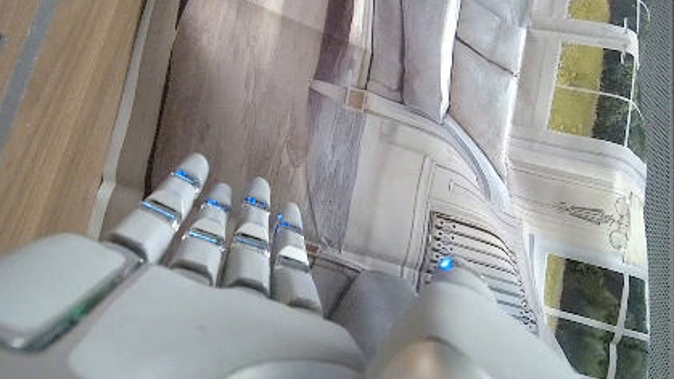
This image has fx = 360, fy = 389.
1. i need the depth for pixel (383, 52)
492 mm
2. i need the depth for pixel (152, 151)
399 mm
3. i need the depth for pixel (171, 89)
400 mm
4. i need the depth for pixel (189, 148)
400 mm
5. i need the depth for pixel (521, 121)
663 mm
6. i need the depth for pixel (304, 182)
420 mm
